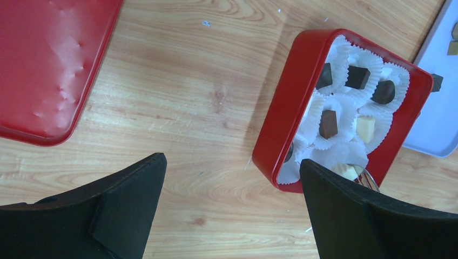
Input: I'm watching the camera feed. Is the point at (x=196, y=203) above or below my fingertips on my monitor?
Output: below
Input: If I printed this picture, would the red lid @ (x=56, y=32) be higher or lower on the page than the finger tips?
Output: higher
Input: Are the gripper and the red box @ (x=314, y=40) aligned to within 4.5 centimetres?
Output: no
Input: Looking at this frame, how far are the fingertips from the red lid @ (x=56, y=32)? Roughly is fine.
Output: 19 centimetres
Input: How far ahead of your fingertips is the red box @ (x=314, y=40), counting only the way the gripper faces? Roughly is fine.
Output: 14 centimetres
